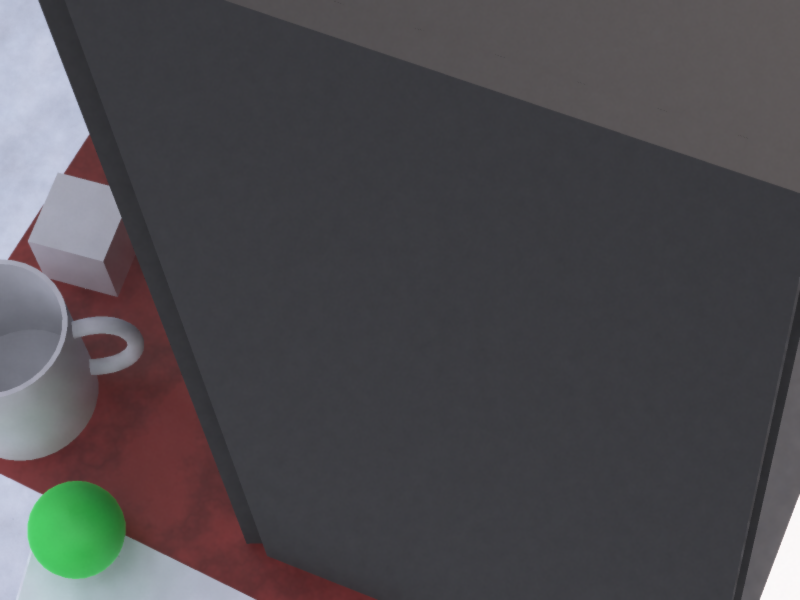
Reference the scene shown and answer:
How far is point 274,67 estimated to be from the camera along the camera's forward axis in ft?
2.527

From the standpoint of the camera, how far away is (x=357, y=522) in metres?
1.192

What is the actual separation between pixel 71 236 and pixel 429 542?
33.6 centimetres

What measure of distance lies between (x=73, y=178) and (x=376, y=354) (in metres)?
0.473

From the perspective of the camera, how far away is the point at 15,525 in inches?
87.01

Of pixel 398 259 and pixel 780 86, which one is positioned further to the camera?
pixel 398 259

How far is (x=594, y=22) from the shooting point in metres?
0.730

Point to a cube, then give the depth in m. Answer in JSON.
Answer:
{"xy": [82, 236], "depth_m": 1.370}

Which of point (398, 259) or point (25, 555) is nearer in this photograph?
point (398, 259)

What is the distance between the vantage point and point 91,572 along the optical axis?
129.8cm

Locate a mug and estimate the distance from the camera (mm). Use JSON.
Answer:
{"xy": [67, 376], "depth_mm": 1311}

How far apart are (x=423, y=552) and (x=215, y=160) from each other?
390mm

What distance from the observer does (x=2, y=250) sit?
234.4cm

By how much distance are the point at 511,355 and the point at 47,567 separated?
482 millimetres

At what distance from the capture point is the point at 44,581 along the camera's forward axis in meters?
1.328

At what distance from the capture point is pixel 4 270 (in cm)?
132.1

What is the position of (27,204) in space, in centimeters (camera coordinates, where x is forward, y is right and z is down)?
(236.5, -39.1, -10.0)

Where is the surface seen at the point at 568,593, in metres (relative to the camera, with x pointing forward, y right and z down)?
(1.149, 0.086, 0.150)

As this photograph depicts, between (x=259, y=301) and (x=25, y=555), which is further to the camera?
(x=25, y=555)
